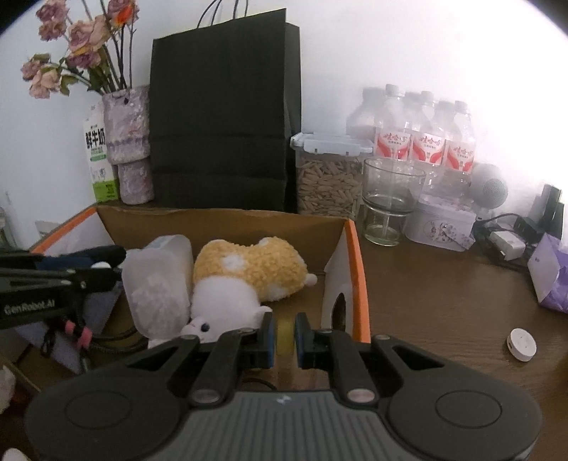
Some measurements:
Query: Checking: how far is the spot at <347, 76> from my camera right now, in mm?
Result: 370
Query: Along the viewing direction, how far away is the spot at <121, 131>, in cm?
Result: 38.3
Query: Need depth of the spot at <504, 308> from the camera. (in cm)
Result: 23.5
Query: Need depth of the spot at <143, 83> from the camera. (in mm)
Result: 423
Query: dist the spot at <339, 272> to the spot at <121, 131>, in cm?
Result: 45.7
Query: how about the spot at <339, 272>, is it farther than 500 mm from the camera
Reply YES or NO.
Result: NO
